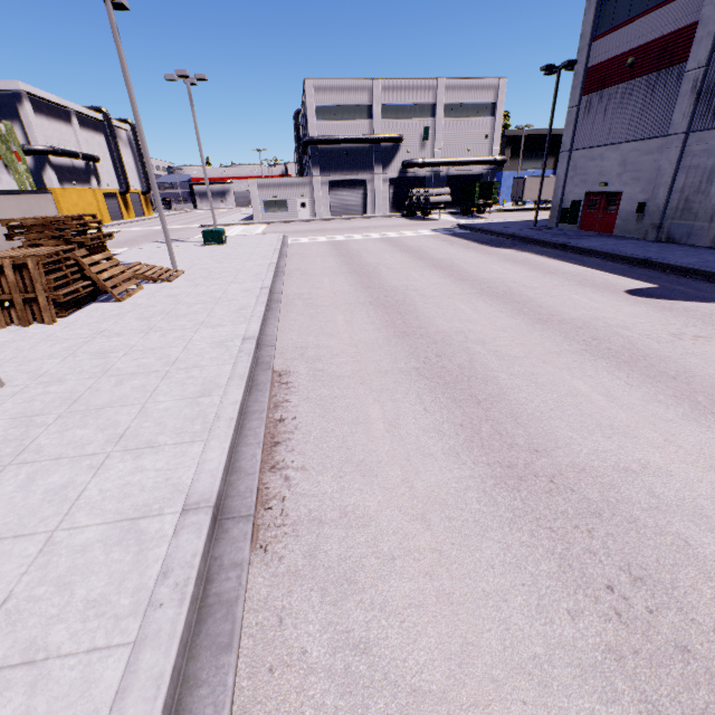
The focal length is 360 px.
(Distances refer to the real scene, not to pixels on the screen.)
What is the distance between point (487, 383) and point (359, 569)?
4.23m

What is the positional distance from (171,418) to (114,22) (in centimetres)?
1610

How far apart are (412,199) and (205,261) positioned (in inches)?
1263

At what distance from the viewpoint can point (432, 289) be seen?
12766 mm

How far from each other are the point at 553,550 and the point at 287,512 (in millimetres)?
2816

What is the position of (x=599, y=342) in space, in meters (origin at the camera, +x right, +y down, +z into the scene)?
(5.45, -0.34, 8.06)

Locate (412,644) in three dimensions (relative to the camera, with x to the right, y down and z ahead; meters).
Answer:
(0.45, 2.31, 2.88)

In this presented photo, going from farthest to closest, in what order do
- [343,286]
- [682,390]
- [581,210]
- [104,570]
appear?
[581,210], [343,286], [682,390], [104,570]

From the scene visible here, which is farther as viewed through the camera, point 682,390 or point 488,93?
point 488,93

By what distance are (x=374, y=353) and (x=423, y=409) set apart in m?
2.41

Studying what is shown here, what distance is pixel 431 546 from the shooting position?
365 centimetres

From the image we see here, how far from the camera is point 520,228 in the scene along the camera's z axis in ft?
87.5

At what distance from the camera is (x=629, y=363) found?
23.2 ft

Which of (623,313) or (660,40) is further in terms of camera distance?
(660,40)

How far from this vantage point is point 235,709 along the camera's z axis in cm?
255

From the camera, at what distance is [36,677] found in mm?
2555

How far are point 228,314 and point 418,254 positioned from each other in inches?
500

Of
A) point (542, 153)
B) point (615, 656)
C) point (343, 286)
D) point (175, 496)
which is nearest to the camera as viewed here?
point (615, 656)

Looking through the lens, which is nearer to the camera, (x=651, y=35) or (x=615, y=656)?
(x=615, y=656)

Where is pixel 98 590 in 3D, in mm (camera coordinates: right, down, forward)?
(-2249, 2026, 3109)

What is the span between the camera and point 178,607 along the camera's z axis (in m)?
2.93

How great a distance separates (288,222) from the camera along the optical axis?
4462 centimetres

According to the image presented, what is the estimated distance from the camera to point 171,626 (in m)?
2.80
